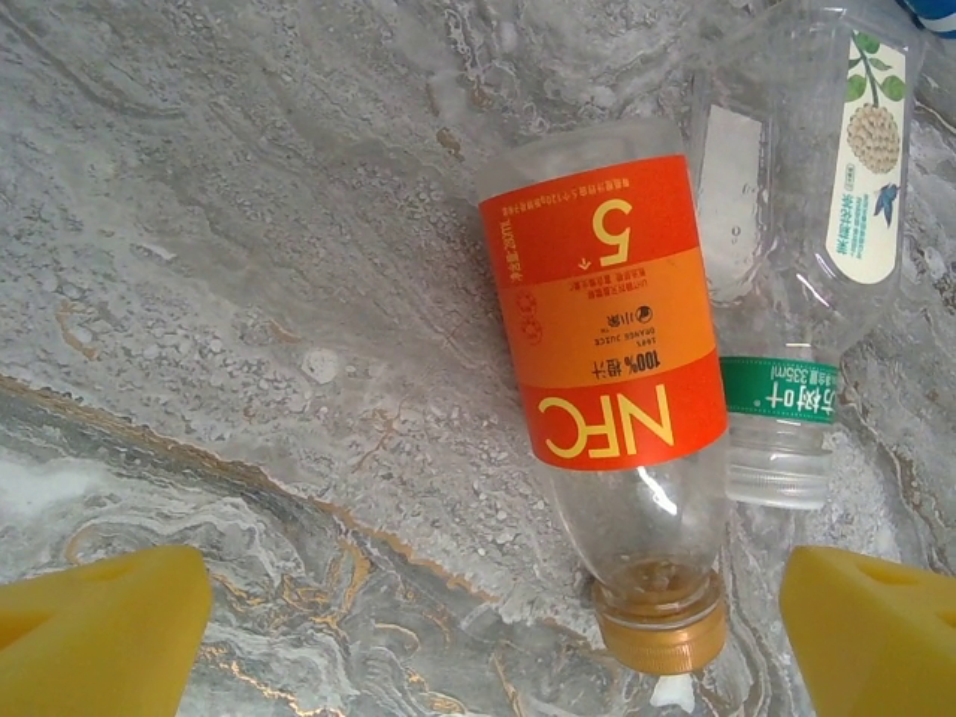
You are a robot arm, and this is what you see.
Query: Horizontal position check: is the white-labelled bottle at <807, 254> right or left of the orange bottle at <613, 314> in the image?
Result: right
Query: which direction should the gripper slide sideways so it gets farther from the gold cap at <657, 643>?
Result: left
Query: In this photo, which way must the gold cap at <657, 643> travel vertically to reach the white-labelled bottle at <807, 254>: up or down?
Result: up
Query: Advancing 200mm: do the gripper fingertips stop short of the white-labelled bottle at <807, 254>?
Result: nope
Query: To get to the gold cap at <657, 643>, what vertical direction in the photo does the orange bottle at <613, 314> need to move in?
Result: down
